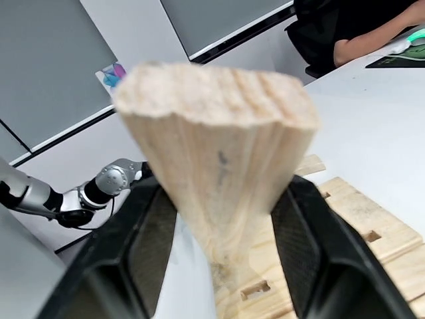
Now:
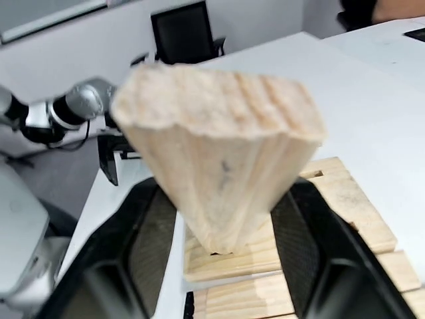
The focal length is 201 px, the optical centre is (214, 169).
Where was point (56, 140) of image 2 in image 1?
[85, 222]
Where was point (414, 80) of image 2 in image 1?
[387, 99]
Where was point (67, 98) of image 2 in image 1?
[96, 180]
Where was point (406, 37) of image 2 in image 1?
[369, 69]
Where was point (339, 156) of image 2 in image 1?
[339, 176]
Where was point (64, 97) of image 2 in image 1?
[93, 179]
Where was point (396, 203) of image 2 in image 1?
[409, 205]
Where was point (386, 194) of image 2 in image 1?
[397, 199]
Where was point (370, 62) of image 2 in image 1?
[343, 96]
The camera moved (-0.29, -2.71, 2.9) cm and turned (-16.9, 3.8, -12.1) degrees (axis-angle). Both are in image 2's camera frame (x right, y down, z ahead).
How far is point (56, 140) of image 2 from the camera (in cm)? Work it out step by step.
Match in image 1: (85, 222)
Lens distortion: small
Without the rotation = (85, 222) rotated by (16.9, -3.8, 12.1) degrees = (65, 133)
Parallax in x = 65 - 56 = 9 px, too small to triangulate
Estimated depth ≈ 40.4 cm
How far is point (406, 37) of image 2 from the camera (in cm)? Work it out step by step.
Match in image 1: (369, 69)
Lens distortion: too large to triangulate
Estimated depth ≈ 55.2 cm
